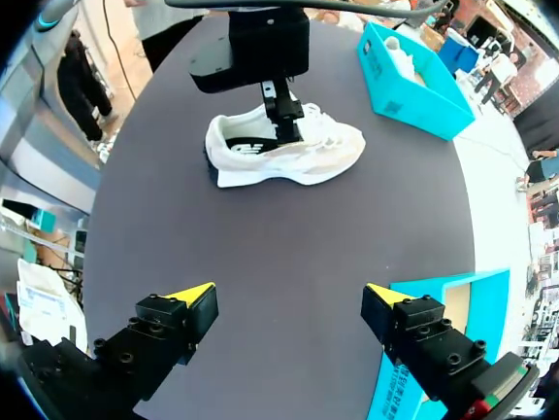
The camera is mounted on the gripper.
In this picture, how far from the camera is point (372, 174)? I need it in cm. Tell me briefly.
Seen from the camera, point (372, 174) lies at a depth of 39.0 cm.
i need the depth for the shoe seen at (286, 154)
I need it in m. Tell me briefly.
Relative to the camera, the shoe seen at (286, 154) sits at a depth of 0.290 m.
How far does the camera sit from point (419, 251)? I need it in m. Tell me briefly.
From the lens, point (419, 251) is about 0.353 m away.
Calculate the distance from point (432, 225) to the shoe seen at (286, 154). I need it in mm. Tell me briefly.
The distance separating point (432, 225) and the shoe seen at (286, 154) is roughly 368 mm.
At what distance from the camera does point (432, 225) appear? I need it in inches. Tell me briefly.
The estimated depth of point (432, 225) from the camera is 14.7 in.
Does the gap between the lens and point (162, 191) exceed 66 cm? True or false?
false
